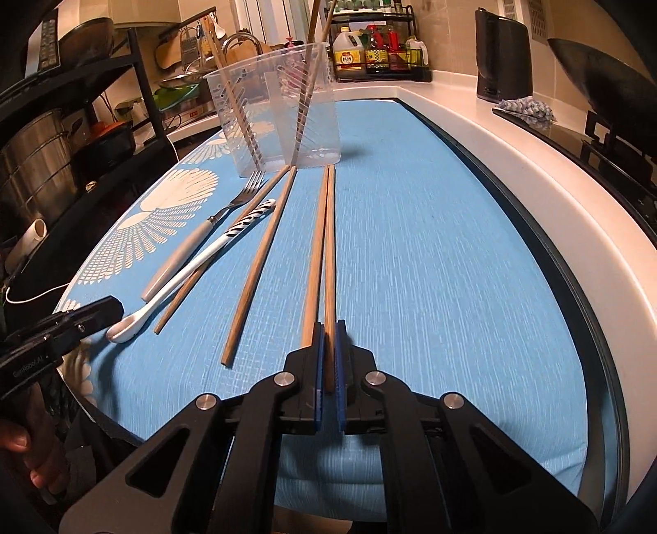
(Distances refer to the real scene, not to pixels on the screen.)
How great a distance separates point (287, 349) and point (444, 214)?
0.162m

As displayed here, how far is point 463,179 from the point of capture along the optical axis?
235 mm

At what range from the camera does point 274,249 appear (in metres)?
0.186

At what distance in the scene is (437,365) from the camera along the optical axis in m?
0.109

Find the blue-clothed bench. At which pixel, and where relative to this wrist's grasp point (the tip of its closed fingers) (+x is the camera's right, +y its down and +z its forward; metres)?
(431, 254), offset (0.070, -0.046, 0.034)

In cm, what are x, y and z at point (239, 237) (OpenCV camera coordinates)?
(-7.6, -2.7, 20.6)

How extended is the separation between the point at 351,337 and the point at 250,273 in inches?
3.25

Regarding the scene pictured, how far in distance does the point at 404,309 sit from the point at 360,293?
0.028 m

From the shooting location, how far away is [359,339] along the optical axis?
0.417 ft

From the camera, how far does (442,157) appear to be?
10.98 inches

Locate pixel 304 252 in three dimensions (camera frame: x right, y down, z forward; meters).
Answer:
(-0.017, -0.012, 0.180)

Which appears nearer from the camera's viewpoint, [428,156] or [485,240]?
[485,240]

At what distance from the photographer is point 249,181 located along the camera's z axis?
0.294 m

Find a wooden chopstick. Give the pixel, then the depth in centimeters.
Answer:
[329, 246], 17.9 centimeters

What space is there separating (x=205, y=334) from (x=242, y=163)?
0.812ft

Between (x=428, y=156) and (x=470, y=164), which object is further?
(x=428, y=156)

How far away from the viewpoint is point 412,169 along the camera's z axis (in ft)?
0.841

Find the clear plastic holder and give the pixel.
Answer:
(279, 110)

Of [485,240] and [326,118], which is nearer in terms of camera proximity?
[485,240]

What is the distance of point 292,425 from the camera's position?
2.53 inches
